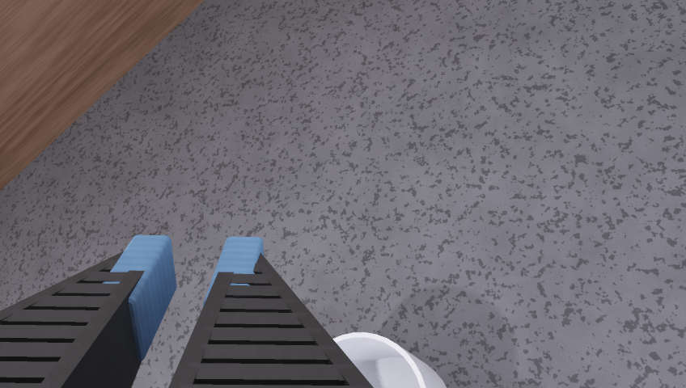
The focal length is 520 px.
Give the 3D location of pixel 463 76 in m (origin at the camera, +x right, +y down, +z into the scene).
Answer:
(0.111, -0.108, 0.474)

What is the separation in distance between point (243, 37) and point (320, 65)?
0.130m

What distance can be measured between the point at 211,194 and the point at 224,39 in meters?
0.217

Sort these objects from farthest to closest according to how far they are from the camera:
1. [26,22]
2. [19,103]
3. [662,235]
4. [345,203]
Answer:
[19,103] > [26,22] > [345,203] > [662,235]

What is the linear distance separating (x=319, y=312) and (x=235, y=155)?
0.201 meters

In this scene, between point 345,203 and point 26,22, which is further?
point 26,22

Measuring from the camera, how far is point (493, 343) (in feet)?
1.195

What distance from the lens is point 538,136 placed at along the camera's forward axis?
421mm

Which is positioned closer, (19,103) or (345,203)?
(345,203)

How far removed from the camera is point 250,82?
0.581 metres

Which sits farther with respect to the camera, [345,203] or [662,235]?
[345,203]

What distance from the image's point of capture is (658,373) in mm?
321

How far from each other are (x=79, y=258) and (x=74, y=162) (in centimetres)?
14.2

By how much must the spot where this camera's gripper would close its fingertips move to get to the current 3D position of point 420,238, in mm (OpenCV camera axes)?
(95, 21, 301)

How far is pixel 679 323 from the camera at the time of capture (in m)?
0.328

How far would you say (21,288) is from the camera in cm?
57.4

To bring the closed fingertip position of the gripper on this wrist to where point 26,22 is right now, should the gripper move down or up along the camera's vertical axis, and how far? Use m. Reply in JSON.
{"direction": "up", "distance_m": 0.207}

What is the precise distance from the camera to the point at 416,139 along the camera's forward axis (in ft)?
1.521

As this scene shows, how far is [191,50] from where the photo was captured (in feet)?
2.127

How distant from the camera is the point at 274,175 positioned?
50.7cm

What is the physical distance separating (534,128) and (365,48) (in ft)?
0.653

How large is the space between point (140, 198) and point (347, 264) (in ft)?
0.871

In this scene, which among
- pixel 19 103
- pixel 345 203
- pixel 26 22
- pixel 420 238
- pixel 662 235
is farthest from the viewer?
pixel 19 103

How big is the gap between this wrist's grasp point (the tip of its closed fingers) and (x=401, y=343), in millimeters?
297

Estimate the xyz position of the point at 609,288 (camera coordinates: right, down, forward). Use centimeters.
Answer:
(18.1, 6.4, 35.2)

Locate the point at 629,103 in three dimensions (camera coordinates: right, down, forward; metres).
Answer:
(0.223, -0.071, 0.404)

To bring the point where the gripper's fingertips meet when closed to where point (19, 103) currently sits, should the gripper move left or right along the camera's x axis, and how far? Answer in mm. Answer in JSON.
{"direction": "left", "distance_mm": 356}
